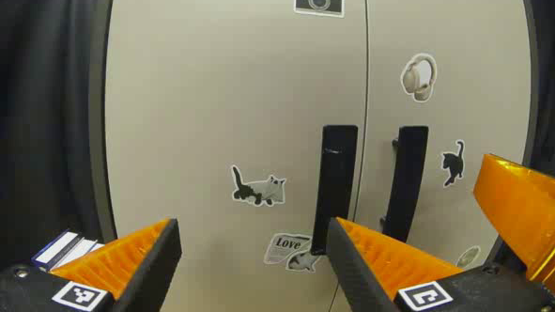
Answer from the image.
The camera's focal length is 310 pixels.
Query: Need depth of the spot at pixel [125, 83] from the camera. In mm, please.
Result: roughly 245mm
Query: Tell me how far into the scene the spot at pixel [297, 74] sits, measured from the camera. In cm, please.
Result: roughly 25.9cm
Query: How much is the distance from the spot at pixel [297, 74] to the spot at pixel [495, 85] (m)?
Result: roughly 0.245m
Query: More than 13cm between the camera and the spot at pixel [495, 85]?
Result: yes
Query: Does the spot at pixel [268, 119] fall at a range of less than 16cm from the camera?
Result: no
